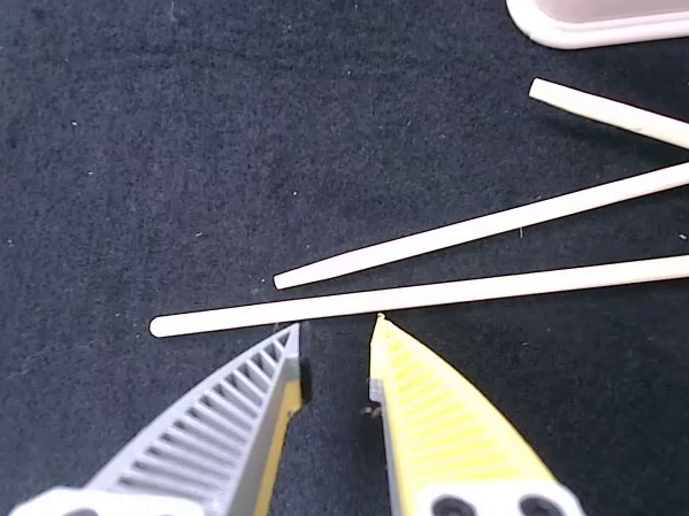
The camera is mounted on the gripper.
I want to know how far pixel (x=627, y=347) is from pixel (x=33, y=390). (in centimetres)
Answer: ~16.6 centimetres
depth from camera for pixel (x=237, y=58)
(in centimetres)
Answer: I'd estimate 16.9 centimetres.
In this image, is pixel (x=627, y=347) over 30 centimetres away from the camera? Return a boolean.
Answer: false
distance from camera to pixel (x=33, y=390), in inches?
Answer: The camera is 6.0 inches from pixel (x=33, y=390).
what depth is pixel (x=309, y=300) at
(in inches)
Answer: It's 5.9 inches away.
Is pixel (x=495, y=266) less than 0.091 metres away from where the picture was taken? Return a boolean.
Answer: false
